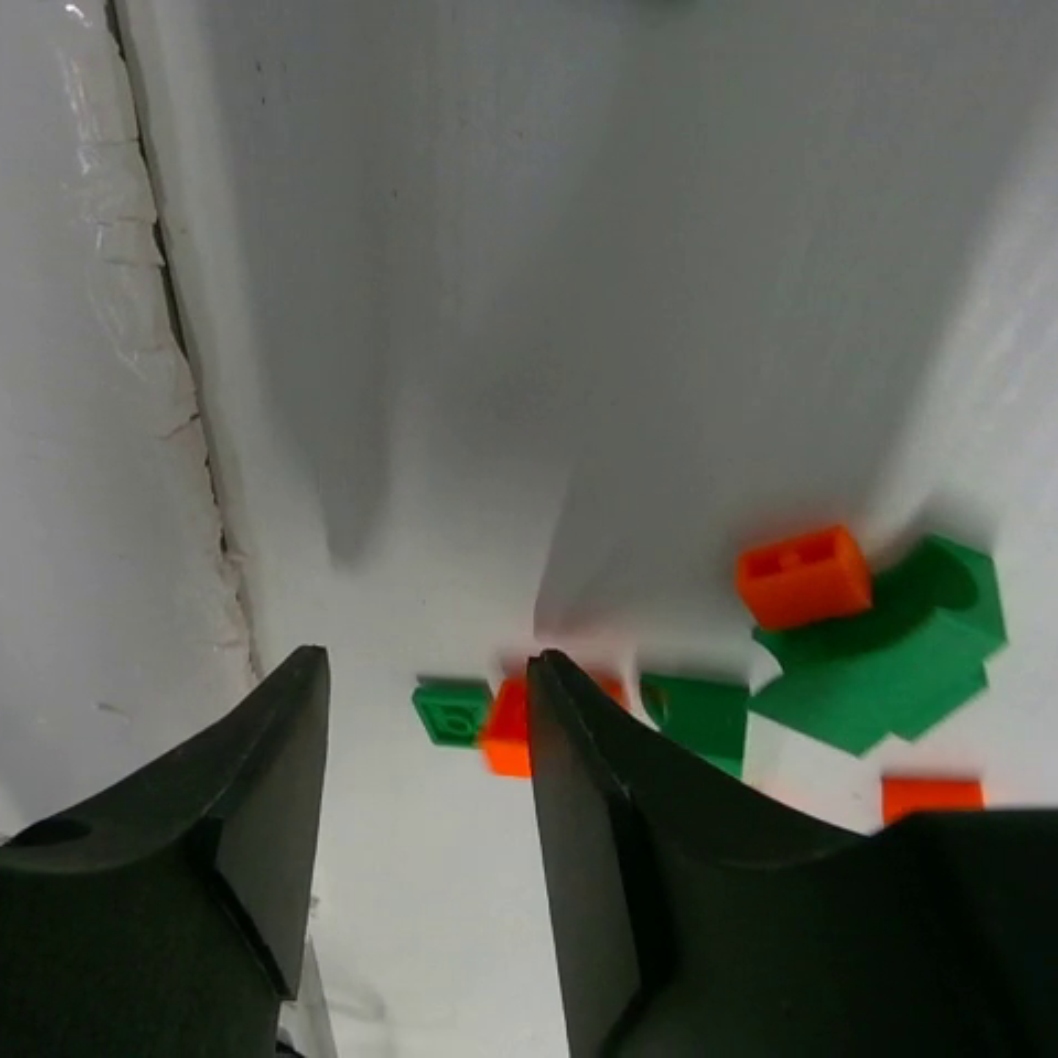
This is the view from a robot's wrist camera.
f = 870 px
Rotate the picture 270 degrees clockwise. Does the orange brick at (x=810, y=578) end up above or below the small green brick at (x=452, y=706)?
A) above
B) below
A)
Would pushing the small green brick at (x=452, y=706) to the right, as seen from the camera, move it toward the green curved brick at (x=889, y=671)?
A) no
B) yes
B)
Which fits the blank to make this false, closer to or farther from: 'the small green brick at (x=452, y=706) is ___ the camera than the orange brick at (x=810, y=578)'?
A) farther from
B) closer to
B)
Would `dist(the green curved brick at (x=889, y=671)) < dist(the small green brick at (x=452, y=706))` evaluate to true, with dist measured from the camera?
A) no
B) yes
B)
